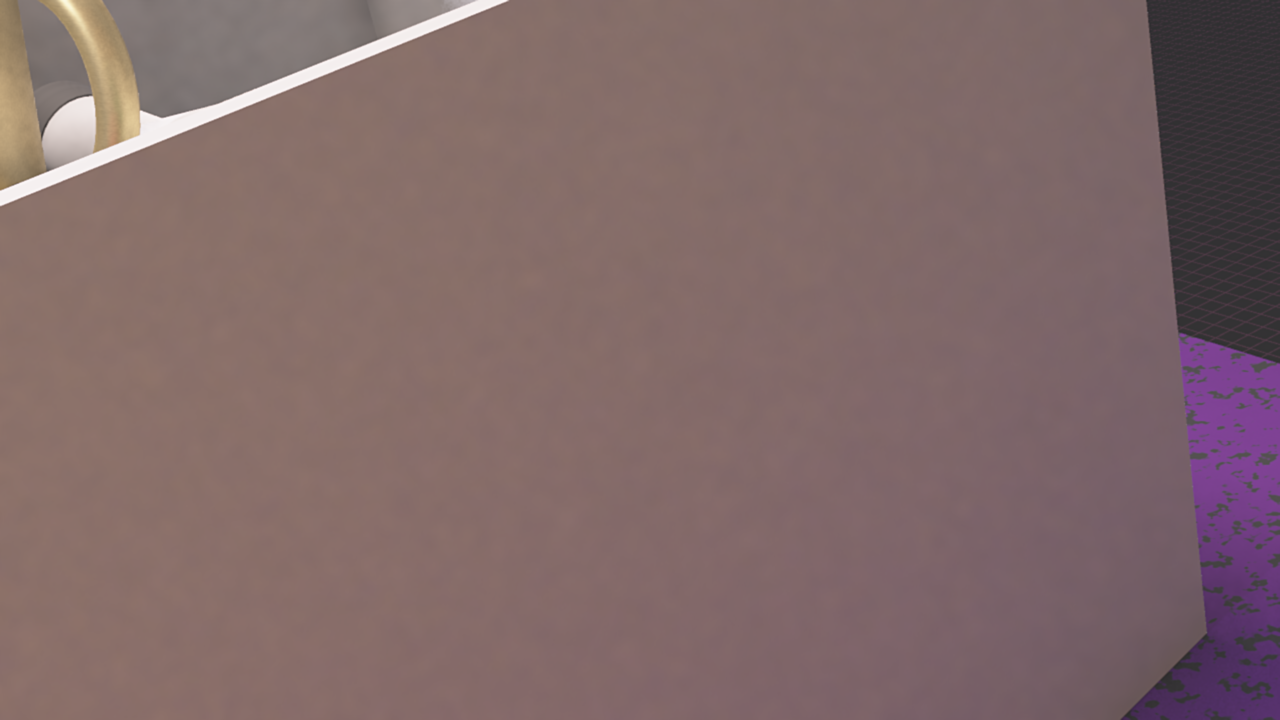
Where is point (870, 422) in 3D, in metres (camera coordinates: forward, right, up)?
(0.332, 0.045, -0.012)

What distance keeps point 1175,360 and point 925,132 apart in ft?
0.381

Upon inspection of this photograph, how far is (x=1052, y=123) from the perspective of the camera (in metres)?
0.358

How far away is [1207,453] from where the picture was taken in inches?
20.54

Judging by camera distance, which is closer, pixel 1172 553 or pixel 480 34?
pixel 480 34

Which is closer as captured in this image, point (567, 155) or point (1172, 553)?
point (567, 155)

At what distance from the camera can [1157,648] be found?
0.425 meters

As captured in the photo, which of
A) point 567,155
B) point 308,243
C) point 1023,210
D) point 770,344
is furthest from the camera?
point 1023,210

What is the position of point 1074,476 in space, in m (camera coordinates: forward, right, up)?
(0.386, 0.098, -0.026)

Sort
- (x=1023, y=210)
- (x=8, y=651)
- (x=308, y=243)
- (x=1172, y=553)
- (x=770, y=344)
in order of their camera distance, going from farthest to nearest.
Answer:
(x=1172, y=553), (x=1023, y=210), (x=770, y=344), (x=308, y=243), (x=8, y=651)

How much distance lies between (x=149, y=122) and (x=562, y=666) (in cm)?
21.9

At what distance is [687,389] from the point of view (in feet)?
0.970

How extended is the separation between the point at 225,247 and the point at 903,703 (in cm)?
18.7

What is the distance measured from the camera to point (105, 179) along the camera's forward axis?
21.7cm

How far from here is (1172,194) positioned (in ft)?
10.362

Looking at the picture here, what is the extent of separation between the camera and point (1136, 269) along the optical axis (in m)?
0.389

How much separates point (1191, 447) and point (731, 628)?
26.4cm

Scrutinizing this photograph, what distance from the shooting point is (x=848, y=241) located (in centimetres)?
31.9

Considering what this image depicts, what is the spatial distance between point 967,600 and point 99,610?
0.199 meters

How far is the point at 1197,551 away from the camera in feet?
1.413

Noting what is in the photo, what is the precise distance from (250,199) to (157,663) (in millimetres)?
65

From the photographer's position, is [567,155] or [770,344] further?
[770,344]

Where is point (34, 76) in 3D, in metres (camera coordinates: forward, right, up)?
(0.507, -0.180, 0.084)
